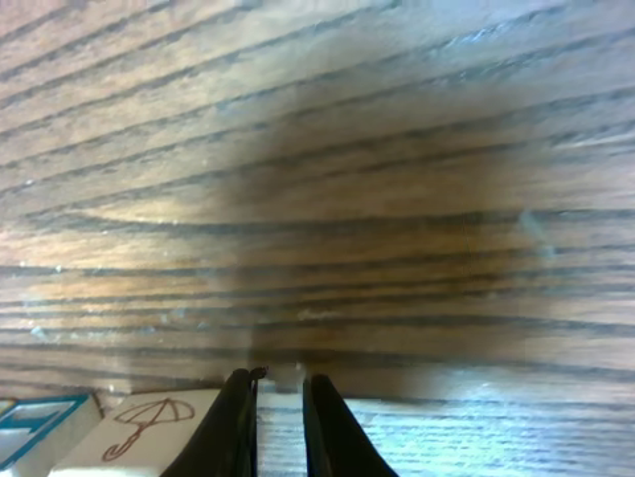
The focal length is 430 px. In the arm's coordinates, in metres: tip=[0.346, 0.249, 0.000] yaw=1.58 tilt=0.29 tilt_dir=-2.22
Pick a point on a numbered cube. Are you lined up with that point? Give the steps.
Numbered cube: at (142, 435)
Spot straight below the gripper: (300, 373)
Gap right in the image ≈ -0.031 m
Gap up in the image ≈ -0.009 m
Image right, in the arm's axes = (cos(yaw), sin(yaw)) = (cos(1.58), sin(1.58)) = (-0.009, 1.000)
Image up, in the arm's axes = (-sin(yaw), cos(yaw)) = (-1.000, -0.009)
Move = gap right * image right + gap up * image up = -0.031 * (-0.009, 1.000) + (-0.009) * (-1.000, -0.009) = (0.009, -0.031) m
Target = tip + move = (0.346, 0.249) + (0.009, -0.031) = (0.355, 0.218) m
Distance to move = sqrt(0.009^2 + (-0.031)^2) = 0.032 m
Lined up (within 0.02 m)? 0.032 >= 0.02, so no
